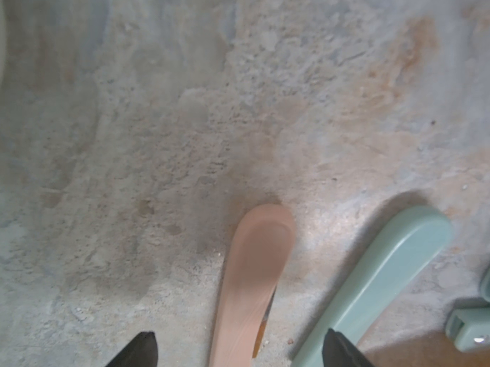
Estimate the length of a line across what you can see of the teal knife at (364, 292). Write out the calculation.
True span: about 2.2 cm
Opposite edges: (346, 277), (384, 309)
Apparent span = sqrt((384 - 346)^2 + (309 - 277)^2) = 50 px
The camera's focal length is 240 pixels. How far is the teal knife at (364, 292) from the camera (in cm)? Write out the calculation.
Distance from the camera = focal length * true span / apparent span = 240 * 2.2 / 50 = 10.6 cm
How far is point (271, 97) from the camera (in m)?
0.076
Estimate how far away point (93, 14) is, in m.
0.065
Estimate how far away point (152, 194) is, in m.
0.087
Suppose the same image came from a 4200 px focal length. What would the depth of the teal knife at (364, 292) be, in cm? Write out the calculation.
Distance from the camera = focal length * true span / apparent span = 4200 * 2.2 / 50 = 184.8 cm
